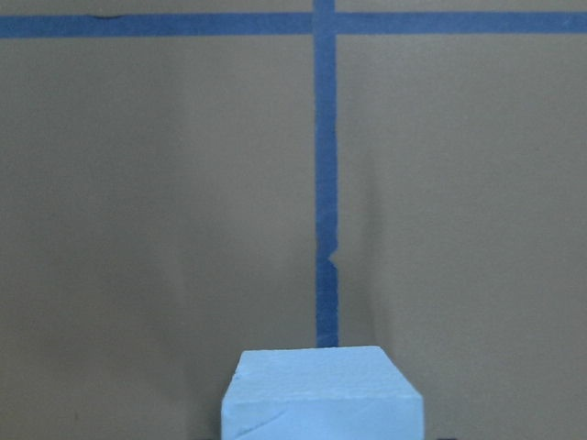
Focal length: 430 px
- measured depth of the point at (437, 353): 18 centimetres
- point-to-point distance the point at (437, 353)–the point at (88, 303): 15 centimetres
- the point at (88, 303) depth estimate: 18 centimetres
